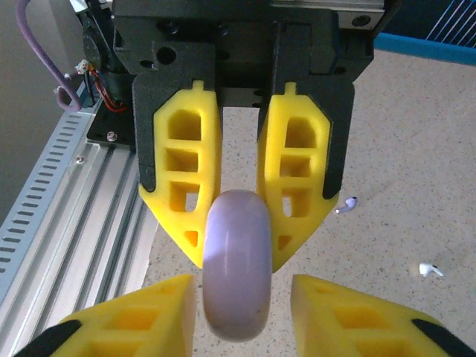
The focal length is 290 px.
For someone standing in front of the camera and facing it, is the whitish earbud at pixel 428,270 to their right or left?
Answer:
Left.
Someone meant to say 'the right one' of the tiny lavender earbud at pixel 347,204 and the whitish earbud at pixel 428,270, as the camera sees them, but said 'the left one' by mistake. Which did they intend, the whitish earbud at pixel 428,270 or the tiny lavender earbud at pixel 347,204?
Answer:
The whitish earbud.
